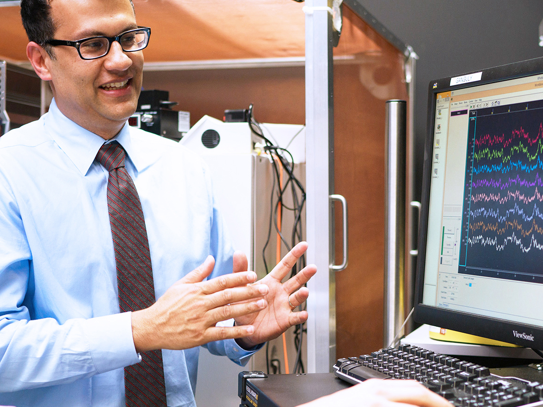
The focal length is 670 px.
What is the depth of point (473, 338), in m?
1.233
